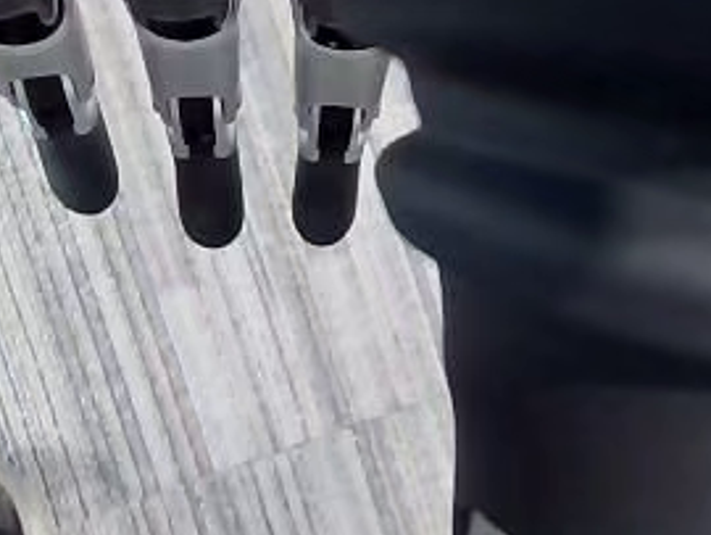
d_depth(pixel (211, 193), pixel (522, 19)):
11.7 cm.
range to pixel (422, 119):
6.9 cm.
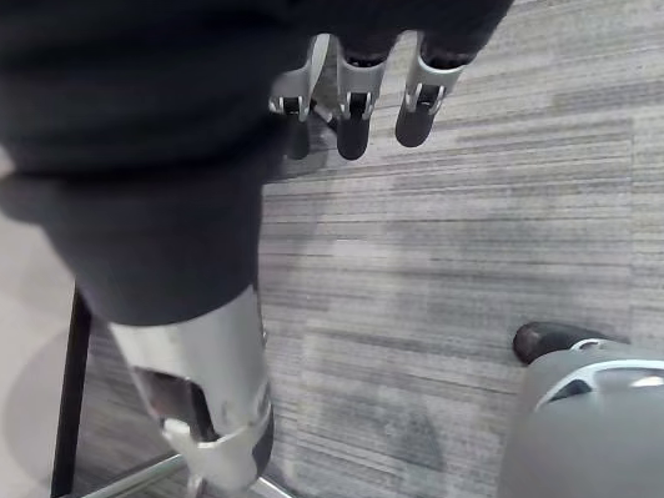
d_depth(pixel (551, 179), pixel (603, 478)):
41.3 cm.
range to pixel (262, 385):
7.5 cm.
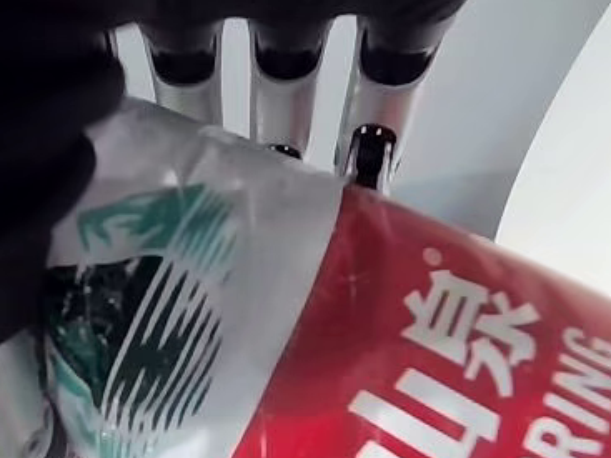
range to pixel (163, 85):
13.7 cm.
